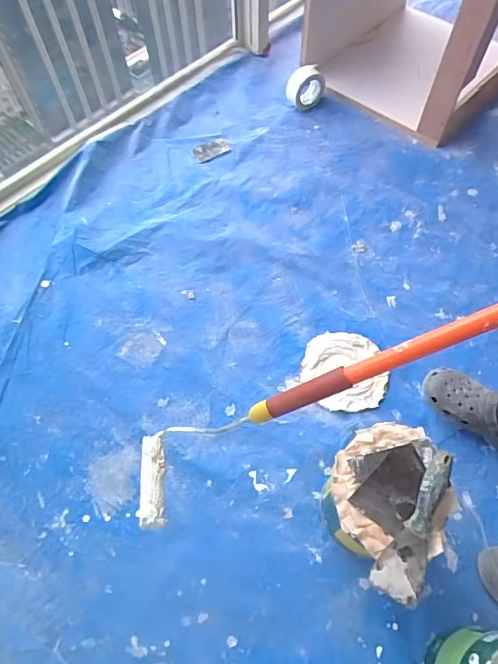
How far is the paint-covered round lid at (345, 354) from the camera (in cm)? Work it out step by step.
Edges: (299, 374), (390, 374)
Real span across the view ≈ 19.4 cm
Span in pixels = 390 - 299 = 91 px
Focal length ≈ 440 px
Depth = focal length * real span / span in pixels = 440 * 19.4 / 91 = 93.8 cm
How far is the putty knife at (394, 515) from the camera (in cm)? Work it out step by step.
Edges: (413, 444), (375, 588)
Real span across the view ≈ 20.4 cm
Span in pixels = sqrt((413 - 375)^2 + (588 - 444)^2) = 149 px
Depth = focal length * real span / span in pixels = 440 * 20.4 / 149 = 60.2 cm
